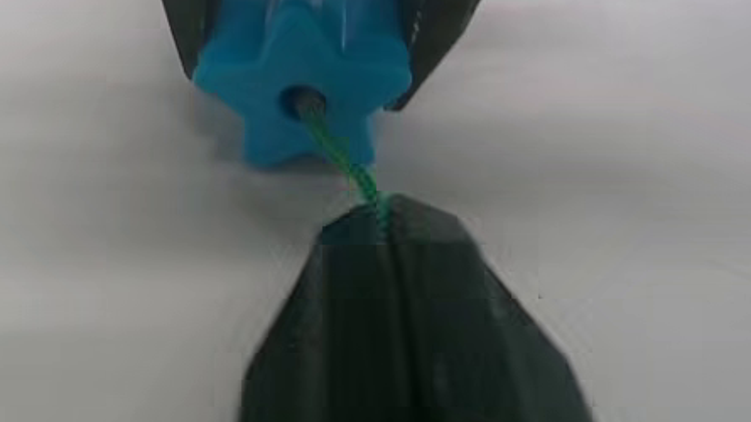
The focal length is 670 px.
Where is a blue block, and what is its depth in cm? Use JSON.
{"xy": [313, 24], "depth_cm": 9.1}
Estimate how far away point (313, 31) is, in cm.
9.2
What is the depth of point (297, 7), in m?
0.091
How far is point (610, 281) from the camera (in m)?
0.109
